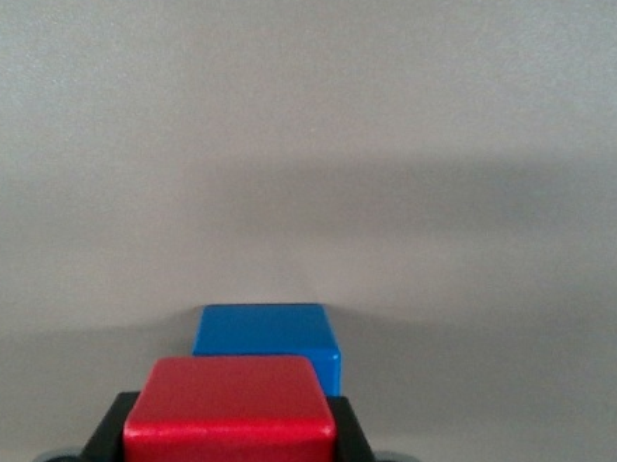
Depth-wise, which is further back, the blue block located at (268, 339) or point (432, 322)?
point (432, 322)
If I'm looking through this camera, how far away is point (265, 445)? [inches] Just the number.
5.2
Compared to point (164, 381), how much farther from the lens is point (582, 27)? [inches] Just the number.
2.3
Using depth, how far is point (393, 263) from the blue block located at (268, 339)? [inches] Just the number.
2.5
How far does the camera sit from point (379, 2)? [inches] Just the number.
8.0
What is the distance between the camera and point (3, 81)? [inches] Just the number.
7.7
